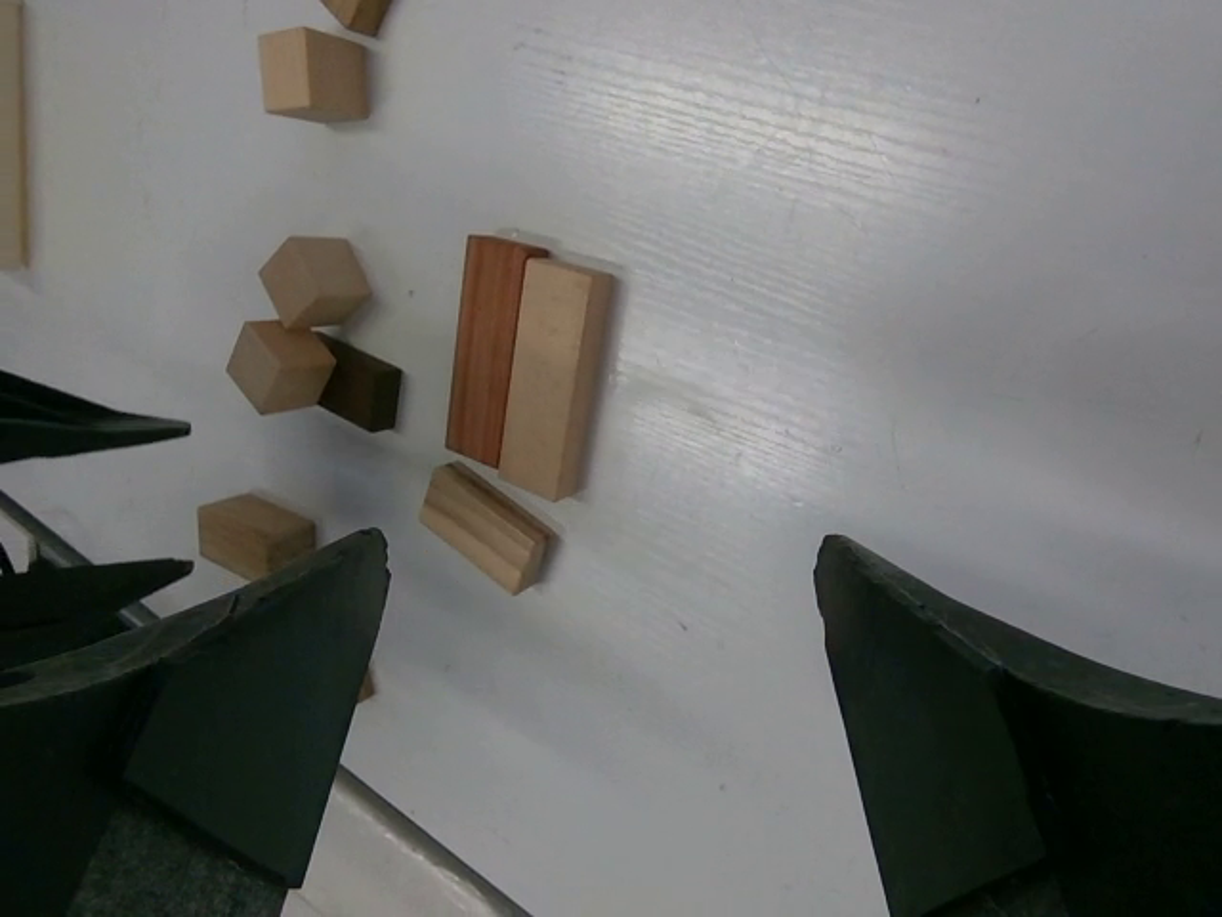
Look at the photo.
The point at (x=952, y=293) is 0.0 cm above the table.
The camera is 24.4 cm above the table.
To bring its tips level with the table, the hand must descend 12.5 cm.
